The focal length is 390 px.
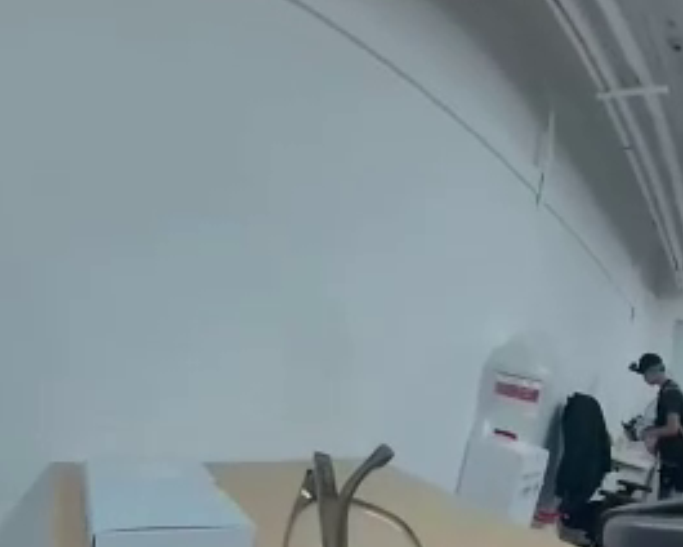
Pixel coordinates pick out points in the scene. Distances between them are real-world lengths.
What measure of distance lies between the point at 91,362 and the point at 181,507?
44.9 centimetres

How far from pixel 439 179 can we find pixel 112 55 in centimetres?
116.8

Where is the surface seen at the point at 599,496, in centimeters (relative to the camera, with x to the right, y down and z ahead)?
(171.6, 134.2, 197.5)

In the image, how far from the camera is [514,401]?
62.49 inches

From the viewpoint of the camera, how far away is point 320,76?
48.36 inches

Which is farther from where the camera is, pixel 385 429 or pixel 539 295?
pixel 539 295

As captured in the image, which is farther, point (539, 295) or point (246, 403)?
point (539, 295)

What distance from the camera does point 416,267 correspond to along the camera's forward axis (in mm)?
1447

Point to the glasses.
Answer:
[338,522]

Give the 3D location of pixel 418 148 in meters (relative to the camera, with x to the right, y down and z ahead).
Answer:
(0.287, -0.477, 1.491)

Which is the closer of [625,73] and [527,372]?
[527,372]

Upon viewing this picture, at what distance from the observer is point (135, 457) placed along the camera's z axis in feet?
2.601

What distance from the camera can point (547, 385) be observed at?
1.569m

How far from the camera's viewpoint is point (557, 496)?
1.956 meters

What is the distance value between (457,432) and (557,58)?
2.531 metres

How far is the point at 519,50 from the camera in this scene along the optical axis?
2.089m

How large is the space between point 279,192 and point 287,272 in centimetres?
22.5

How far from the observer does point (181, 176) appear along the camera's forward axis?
943mm
